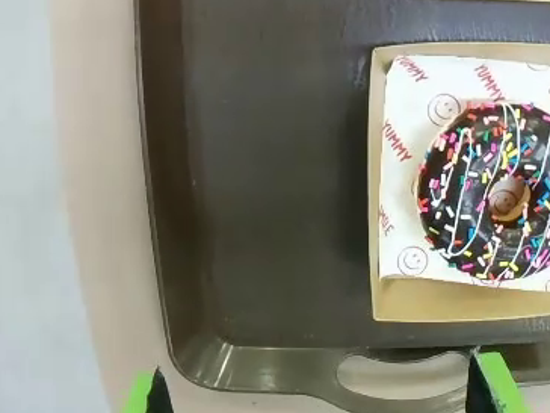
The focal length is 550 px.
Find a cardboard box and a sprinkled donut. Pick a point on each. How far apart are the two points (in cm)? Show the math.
Cardboard box: at (401, 298), depth ~ 30.2 cm
Sprinkled donut: at (491, 142), depth ~ 26.6 cm
Difference across the image ~ 9.3 cm
Depth difference = 30.2 - 26.6 = 3.6 cm
Straight-line distance = sqrt(difference across the image**2 + depth difference**2) = sqrt(9.3**2 + 3.6**2) = 10.0 cm
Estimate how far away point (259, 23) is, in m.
0.29
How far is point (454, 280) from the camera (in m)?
0.30
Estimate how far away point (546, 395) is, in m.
0.35
